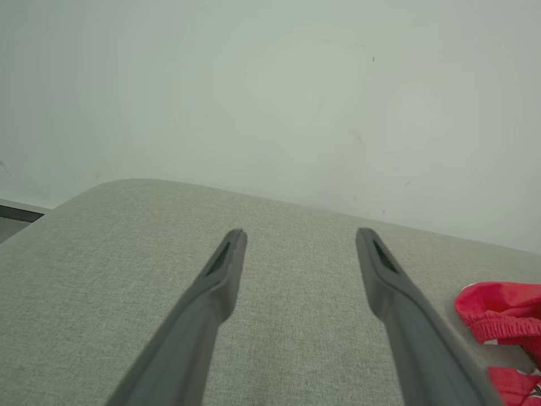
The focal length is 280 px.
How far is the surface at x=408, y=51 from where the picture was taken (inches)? 20.6 inches
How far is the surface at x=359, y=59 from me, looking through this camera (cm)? 53.8 centimeters
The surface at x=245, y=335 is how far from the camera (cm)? 20.5 centimeters
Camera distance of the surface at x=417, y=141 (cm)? 60.3 centimeters
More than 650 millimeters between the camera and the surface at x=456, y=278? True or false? False
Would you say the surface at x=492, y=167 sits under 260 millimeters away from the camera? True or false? False
